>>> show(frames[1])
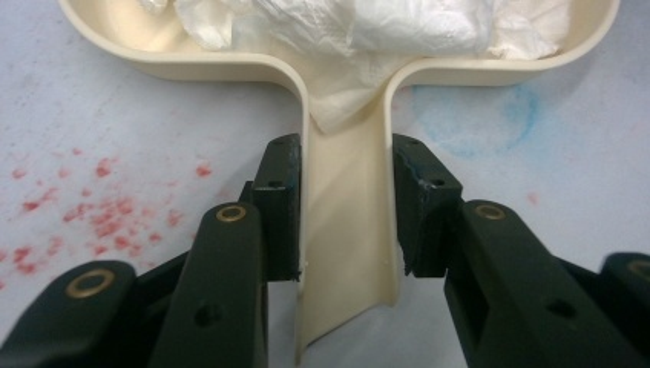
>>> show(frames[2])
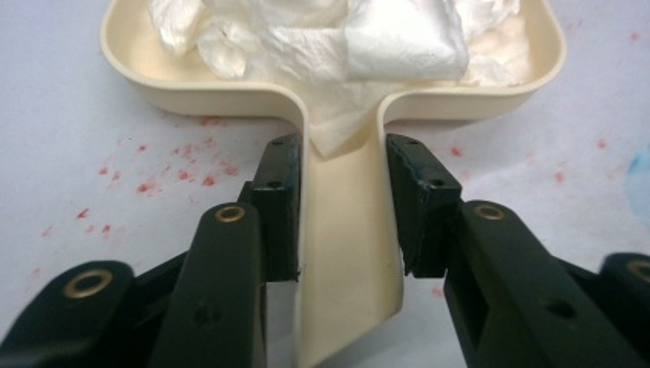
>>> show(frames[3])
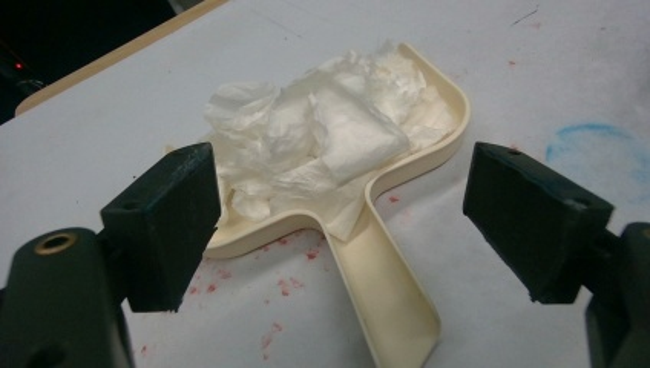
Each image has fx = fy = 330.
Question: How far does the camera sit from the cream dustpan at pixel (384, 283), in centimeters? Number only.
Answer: 14.5

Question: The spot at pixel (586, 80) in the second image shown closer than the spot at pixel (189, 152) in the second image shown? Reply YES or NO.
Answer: NO

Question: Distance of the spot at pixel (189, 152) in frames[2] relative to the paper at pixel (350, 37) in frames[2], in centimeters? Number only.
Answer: 7.7

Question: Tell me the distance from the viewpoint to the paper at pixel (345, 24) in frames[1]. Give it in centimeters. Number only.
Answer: 8.0

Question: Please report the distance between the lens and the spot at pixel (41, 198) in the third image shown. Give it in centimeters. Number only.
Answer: 24.1

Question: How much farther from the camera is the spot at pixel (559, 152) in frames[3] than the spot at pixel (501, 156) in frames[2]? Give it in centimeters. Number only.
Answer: 2.3

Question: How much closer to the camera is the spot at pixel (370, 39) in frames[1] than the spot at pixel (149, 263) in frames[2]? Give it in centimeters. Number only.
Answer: 3.5

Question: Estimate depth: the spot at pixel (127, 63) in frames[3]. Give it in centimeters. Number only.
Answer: 34.4

